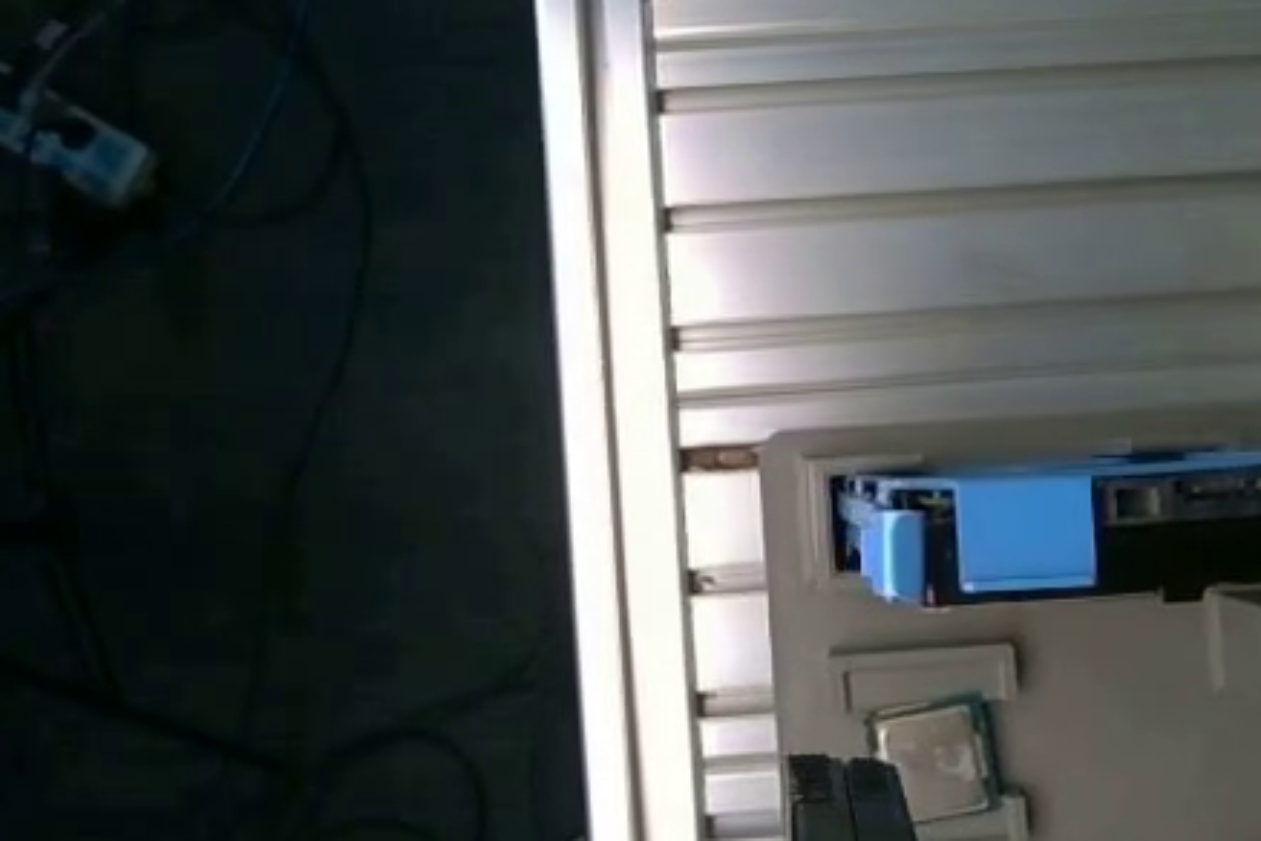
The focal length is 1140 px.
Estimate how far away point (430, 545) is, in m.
1.184
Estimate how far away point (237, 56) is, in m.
1.204
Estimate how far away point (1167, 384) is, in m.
0.379
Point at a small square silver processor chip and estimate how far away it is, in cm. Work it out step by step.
Pixel: (937, 747)
Endpoints: (924, 707), (944, 817)
Span in pixels = √((944 − 924)² + (817 − 707)²) = 112 px
Real span ≈ 3.5 cm
Depth = focal length × real span / span in pixels = 1140 × 3.5 / 112 = 35.6 cm
